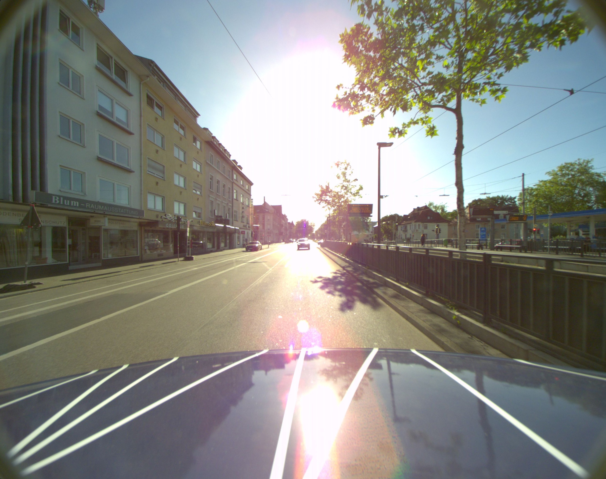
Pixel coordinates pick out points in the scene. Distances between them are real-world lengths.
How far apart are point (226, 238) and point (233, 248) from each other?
293 centimetres

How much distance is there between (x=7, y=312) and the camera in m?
5.64

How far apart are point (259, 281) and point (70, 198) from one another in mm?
11900

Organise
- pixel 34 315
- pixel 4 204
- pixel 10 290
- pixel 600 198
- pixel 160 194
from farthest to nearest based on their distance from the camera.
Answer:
pixel 600 198
pixel 160 194
pixel 4 204
pixel 10 290
pixel 34 315

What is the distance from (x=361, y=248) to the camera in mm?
9639

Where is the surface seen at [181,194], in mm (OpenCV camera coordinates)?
(-12498, -4856, 21657)

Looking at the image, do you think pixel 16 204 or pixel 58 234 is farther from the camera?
pixel 58 234

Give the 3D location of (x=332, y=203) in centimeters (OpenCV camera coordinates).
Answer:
(220, -300, 1673)

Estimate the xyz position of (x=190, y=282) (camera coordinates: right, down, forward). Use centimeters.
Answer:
(-479, 172, 894)

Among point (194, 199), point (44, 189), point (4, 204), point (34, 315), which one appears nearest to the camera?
point (34, 315)

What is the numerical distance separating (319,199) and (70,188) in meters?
15.5

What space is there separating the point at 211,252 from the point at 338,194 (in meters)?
19.5

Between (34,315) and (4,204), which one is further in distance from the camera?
(4,204)

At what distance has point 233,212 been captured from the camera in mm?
36814

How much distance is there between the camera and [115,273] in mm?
11479

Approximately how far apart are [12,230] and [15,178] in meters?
2.39

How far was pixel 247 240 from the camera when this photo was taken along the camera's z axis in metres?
44.6

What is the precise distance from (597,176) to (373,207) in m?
63.1

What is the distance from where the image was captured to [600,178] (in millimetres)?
43915

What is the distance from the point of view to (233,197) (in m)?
36.9

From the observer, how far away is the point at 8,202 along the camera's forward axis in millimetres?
8963

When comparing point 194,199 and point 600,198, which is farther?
point 600,198

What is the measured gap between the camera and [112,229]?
13961mm
